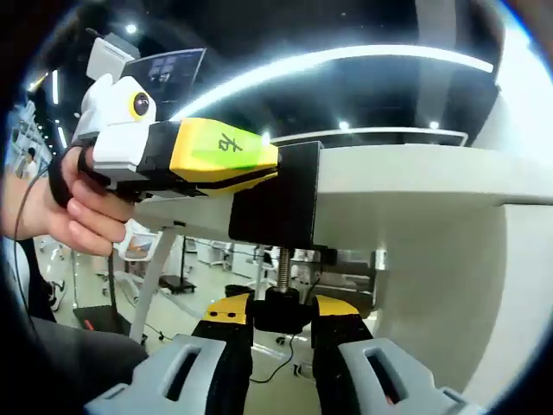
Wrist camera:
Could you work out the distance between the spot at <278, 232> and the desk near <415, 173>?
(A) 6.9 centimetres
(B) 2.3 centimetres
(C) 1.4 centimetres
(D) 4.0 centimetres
A
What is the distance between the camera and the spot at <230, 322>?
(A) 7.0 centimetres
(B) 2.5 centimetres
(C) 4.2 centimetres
A
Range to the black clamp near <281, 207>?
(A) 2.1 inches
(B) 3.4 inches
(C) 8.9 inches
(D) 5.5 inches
B
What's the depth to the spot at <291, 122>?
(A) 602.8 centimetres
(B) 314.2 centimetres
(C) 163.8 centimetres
B
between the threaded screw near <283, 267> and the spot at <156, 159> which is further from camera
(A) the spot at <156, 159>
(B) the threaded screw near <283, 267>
B
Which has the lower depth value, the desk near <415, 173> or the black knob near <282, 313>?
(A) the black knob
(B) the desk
B
